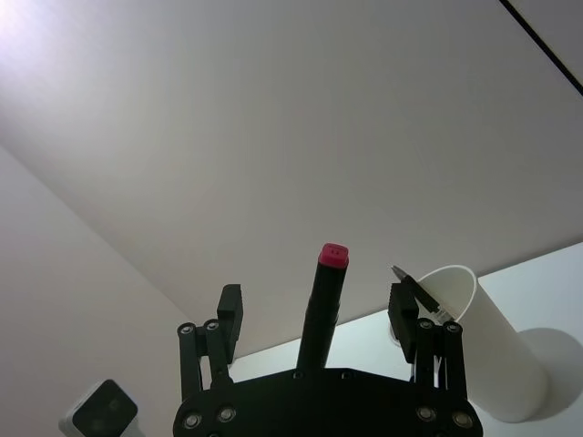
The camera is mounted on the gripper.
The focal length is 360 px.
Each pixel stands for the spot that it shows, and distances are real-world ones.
What's the distance between point (276, 243) and point (44, 283)? Round it. Reply in plain English.
The vector from point (276, 243) to point (44, 283) has a length of 59 centimetres.

What's the range from the camera to point (63, 314)? Round it. Reply in plain English.
The photo places point (63, 314) at a depth of 82 centimetres.

What's the depth of point (357, 70) in this frame? Round it. Reply in plain English.
The distance from the camera to point (357, 70) comes out to 39 centimetres.

Camera-to-point (44, 283) range? Round it. Reply in plain English.
Point (44, 283) appears at a camera distance of 82 centimetres.

